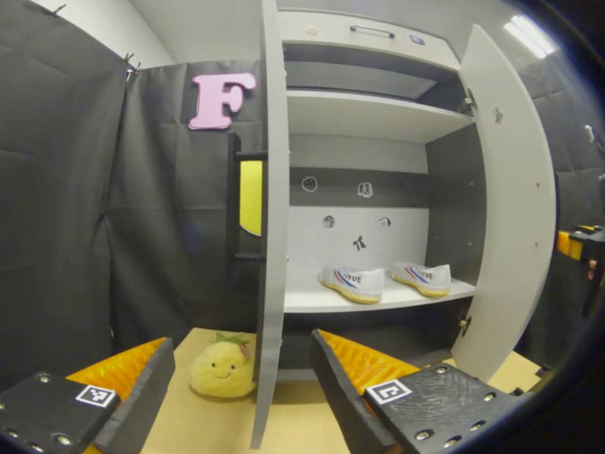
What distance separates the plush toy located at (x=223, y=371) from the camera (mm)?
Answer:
572
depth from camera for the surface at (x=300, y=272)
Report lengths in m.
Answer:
0.769
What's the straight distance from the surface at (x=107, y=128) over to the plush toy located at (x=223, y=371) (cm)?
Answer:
119.8
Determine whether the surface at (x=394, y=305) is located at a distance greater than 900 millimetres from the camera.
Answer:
nope
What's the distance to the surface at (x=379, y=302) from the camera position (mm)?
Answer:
525
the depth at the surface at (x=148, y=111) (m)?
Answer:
0.928
